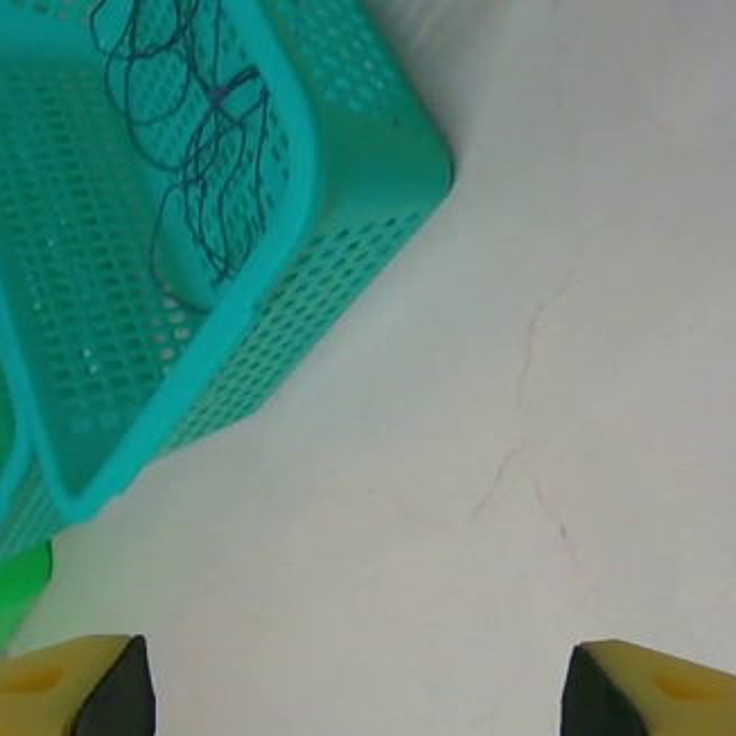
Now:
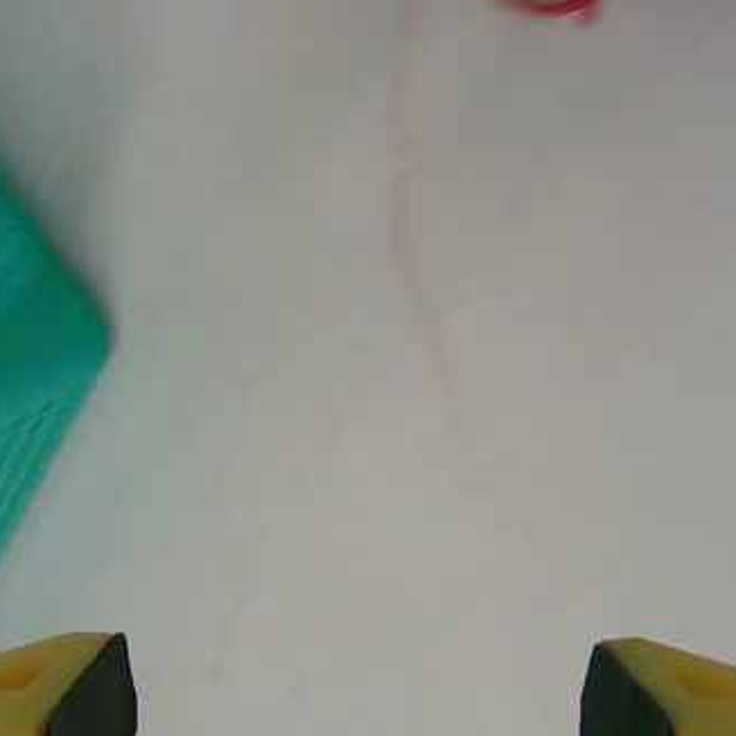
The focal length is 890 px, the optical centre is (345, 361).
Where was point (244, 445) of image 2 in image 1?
[566, 294]
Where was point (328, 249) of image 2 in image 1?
[710, 105]
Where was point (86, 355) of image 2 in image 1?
[433, 185]
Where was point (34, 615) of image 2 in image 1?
[302, 438]
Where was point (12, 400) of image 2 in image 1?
[372, 201]
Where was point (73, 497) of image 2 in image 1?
[371, 330]
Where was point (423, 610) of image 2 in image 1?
[721, 473]
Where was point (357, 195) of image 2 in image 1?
out of view
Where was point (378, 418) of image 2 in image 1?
[721, 277]
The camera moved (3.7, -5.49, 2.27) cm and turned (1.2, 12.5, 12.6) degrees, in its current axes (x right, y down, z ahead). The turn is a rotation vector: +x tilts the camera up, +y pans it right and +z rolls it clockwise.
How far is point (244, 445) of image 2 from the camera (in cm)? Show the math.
In image 1: (566, 294)
Lens distortion: small
Corrected for the turn = (566, 294) rotated by (-1.2, -12.5, -12.6) degrees = (352, 290)
Disparity in y = 290 − 445 = -155 px
Pixels from centre = 290 − 361 = -71 px
Depth = (focal length × move down − pixels from centre × move ahead) ÷ disparity = (890 × (-5.49) − (-71) × 2.27) ÷ (-155) = (-4886.1 − (-161.17)) ÷ (-155) = -4724.93 ÷ (-155) = 30.5 cm
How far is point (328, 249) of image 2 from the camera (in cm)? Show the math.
In image 1: (710, 105)
Lens distortion: small
Corrected for the turn = (710, 105) rotated by (-1.2, -12.5, -12.6) degrees = (441, 90)
Disparity in y = 90 − 249 = -159 px
Pixels from centre = 90 − 361 = -271 px
Depth = (focal length × move down − pixels from centre × move ahead) ÷ disparity = (890 × (-5.49) − (-271) × 2.27) ÷ (-159) = (-4886.1 − (-615.17)) ÷ (-159) = -4270.93 ÷ (-159) = 26.9 cm
